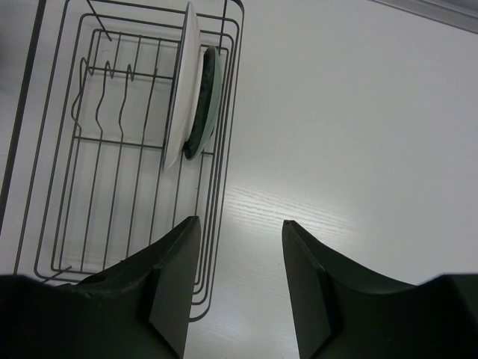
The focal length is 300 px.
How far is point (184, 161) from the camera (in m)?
0.454
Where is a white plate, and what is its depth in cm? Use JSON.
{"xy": [184, 85], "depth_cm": 28.5}
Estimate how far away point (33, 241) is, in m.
0.424
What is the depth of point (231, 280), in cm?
44.3
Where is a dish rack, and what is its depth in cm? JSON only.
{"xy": [92, 198], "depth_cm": 43.6}
